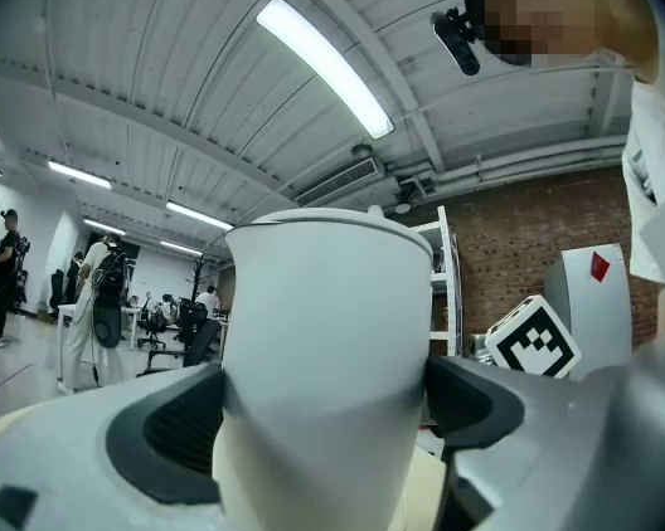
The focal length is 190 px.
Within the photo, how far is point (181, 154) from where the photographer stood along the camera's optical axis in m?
1.96

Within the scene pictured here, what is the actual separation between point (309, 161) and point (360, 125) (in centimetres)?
79.1

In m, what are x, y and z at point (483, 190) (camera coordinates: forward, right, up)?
(1.813, 1.727, 0.870)

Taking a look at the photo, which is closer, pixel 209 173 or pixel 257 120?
pixel 257 120

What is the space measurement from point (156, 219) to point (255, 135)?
366.9 cm

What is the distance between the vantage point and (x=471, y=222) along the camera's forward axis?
1849mm

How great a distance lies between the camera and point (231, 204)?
10.345 feet

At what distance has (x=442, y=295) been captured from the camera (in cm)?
183.9

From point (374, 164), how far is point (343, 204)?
29.58 inches

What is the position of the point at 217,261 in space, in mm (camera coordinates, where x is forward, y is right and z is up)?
(5087, -3408, 155)

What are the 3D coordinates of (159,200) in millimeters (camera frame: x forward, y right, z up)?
(2804, -3340, 1312)

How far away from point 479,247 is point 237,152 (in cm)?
300.4

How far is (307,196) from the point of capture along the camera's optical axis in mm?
2521

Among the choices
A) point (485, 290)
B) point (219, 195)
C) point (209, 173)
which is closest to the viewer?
point (485, 290)

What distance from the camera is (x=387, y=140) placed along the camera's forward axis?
1818mm

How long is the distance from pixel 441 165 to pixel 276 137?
1.84m

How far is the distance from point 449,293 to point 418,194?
1377 millimetres

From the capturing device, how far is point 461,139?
1661 millimetres

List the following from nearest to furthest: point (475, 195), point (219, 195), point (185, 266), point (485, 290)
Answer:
1. point (485, 290)
2. point (475, 195)
3. point (219, 195)
4. point (185, 266)

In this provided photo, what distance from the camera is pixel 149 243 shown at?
13.104ft

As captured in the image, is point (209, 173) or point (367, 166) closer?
point (367, 166)

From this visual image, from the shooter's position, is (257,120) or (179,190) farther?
(179,190)

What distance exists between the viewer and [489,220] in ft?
5.64
